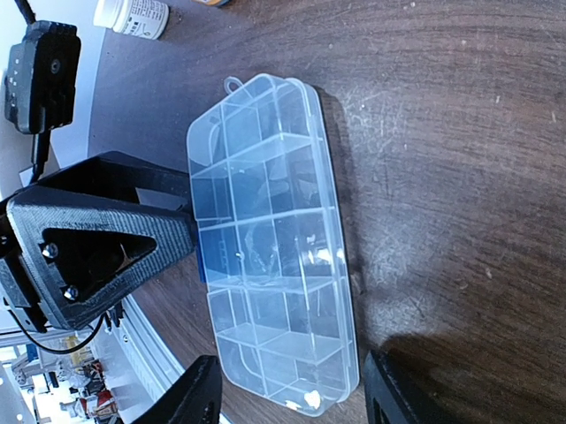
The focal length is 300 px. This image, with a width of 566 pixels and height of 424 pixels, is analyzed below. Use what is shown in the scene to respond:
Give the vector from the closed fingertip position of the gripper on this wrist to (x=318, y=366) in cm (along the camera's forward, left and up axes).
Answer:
(0.6, -1.0, -0.2)

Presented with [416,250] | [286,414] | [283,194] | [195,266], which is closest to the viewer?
[416,250]

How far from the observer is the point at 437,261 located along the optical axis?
82 millimetres

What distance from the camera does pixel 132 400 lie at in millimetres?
391

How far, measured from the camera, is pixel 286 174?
0.348ft

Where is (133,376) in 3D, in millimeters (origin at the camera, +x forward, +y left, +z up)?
(342, 219, -237)

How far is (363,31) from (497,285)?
0.094 metres

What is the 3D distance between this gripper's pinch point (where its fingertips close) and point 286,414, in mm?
66

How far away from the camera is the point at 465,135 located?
0.073m

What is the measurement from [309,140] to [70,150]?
0.550 metres

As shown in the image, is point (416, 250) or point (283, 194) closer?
point (416, 250)

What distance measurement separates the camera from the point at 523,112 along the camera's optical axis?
60 millimetres

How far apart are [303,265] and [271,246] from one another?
1.5 centimetres

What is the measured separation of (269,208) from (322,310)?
0.042 meters

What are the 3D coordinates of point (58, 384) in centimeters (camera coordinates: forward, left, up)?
(249.4, 281.2, -215.0)

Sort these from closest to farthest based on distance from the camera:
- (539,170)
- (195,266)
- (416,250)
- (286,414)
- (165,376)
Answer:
(539,170), (416,250), (286,414), (195,266), (165,376)

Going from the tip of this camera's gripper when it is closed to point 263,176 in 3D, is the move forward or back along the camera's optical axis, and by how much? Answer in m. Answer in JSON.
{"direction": "forward", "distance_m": 0.020}

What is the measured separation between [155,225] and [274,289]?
0.169ft

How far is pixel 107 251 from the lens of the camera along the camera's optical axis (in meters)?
0.130

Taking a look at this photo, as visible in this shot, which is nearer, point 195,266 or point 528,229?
point 528,229

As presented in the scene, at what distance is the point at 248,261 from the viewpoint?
0.118m

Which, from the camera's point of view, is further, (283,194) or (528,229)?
(283,194)

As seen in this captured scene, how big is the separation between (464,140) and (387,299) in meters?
0.056

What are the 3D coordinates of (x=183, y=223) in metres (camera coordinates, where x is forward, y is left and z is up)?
(0.109, 0.039, -0.005)

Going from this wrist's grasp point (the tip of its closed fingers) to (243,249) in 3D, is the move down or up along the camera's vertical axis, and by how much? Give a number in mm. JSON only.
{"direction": "up", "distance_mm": 39}

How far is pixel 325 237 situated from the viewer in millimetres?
102

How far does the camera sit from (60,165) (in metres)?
0.448
